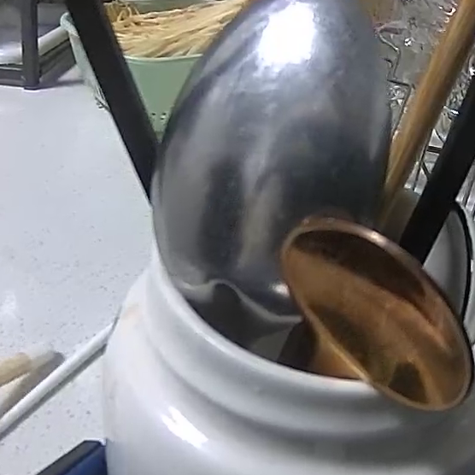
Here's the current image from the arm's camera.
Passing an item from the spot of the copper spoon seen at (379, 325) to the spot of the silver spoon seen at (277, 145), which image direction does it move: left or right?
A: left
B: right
A: left

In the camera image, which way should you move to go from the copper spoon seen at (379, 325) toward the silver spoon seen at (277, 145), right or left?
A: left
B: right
A: left

